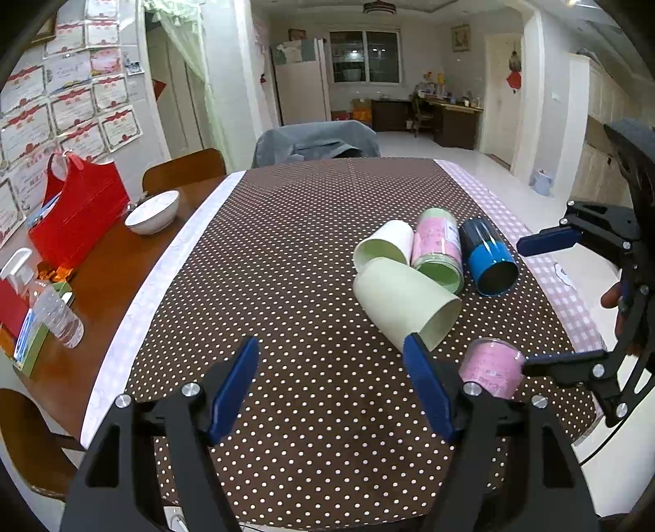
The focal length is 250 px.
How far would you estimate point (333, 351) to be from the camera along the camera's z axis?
27.4 centimetres

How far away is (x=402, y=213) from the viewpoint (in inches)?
18.80

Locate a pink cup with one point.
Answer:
(493, 371)

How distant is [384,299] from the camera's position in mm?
244

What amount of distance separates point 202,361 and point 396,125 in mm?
5198

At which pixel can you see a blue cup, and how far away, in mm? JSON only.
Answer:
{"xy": [489, 262], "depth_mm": 269}

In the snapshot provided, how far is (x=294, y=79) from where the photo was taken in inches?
117.61

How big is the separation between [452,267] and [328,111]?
4.118 m

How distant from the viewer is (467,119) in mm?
3087

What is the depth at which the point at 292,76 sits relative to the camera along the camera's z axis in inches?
116.16

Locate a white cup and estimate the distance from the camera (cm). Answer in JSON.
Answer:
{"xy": [387, 248], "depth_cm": 30.8}

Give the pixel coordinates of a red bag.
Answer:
[76, 215]

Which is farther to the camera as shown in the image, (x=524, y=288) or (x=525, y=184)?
(x=525, y=184)

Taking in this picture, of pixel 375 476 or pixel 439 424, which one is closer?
pixel 439 424

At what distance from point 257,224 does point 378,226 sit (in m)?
0.239

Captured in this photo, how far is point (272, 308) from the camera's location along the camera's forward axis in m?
0.327

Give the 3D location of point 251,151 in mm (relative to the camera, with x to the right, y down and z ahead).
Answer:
(-768, -1246, 2229)

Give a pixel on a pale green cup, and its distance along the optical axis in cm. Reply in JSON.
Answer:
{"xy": [403, 303], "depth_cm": 22.9}

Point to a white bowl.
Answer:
[152, 212]

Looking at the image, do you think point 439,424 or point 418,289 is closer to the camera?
point 439,424

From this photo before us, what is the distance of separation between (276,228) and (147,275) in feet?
0.933

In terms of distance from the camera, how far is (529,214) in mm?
1887

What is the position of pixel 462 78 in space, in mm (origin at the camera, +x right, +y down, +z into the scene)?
(2499, -3682, 3116)
